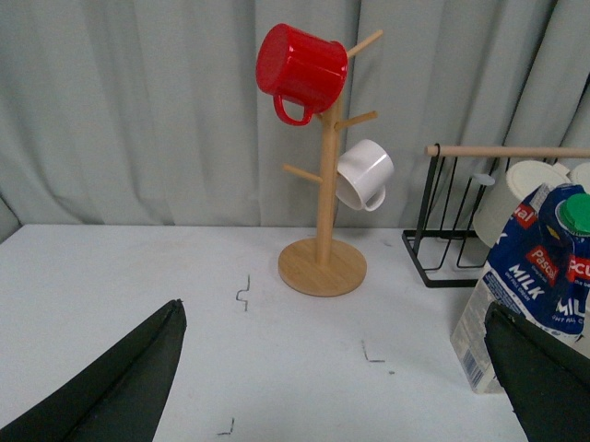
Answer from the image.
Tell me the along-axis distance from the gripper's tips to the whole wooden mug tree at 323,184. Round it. Measured along the approach axis, the fingertips are short of the whole wooden mug tree at 323,184 by 13 inches.
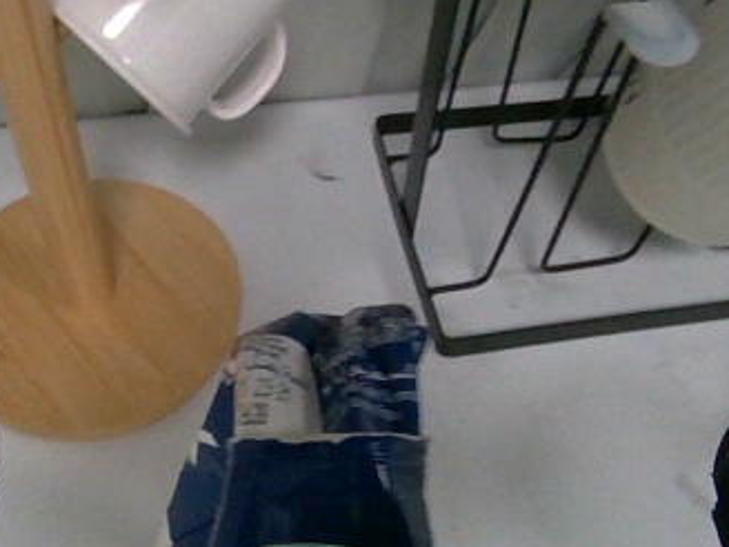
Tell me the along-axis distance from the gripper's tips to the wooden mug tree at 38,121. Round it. Measured along the approach axis, the fingertips are short of the wooden mug tree at 38,121 by 7 inches.
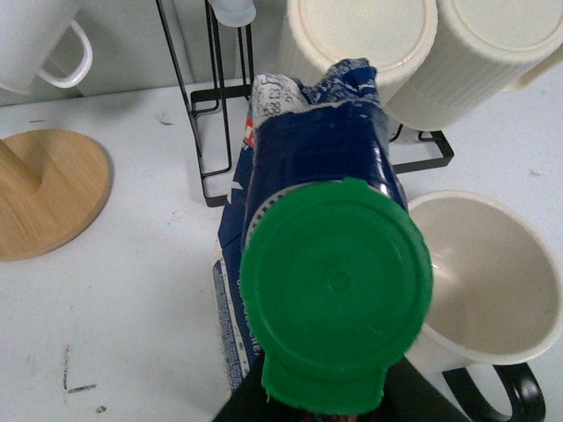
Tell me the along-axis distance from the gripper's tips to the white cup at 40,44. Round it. Measured along the approach axis, the fingertips are short of the white cup at 40,44 by 6 inches.
